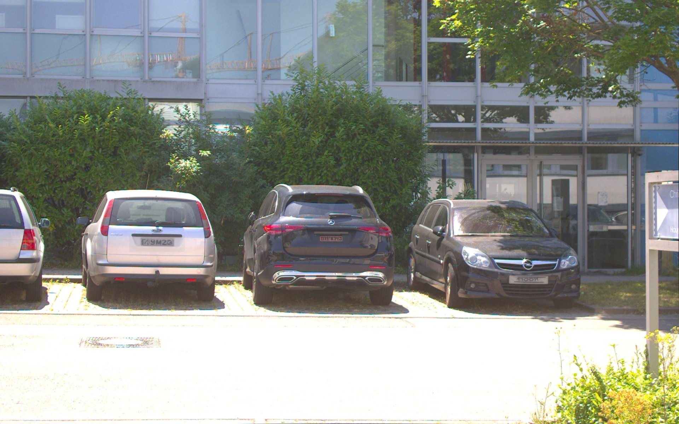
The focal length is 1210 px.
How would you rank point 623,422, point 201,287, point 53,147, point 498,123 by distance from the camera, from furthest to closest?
1. point 498,123
2. point 53,147
3. point 201,287
4. point 623,422

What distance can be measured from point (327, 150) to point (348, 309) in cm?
617

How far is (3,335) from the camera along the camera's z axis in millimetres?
12607

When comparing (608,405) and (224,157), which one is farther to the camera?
(224,157)

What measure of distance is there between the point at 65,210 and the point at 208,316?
723cm

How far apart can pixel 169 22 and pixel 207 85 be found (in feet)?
5.17

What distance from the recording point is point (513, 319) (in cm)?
1529

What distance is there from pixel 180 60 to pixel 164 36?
59 centimetres

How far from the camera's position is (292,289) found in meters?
16.1

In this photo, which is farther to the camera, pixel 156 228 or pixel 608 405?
pixel 156 228

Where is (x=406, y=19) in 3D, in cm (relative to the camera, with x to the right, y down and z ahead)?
(168, -457, 2958)

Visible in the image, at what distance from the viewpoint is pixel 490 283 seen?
15923 millimetres

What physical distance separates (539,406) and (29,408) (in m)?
3.86

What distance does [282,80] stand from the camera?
2598 centimetres

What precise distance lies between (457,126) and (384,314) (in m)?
11.6

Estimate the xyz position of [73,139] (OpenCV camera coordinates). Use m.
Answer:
(-4.60, -1.19, 21.15)

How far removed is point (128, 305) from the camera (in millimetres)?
15739

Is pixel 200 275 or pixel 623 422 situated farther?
pixel 200 275

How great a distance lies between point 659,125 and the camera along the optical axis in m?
26.9

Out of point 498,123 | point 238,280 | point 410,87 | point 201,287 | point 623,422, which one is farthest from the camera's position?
point 498,123

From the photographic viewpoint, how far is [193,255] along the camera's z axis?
15.8 metres

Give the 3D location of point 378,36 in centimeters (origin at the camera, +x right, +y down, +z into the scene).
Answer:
(89, -367, 2616)

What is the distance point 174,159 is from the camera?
70.4 ft
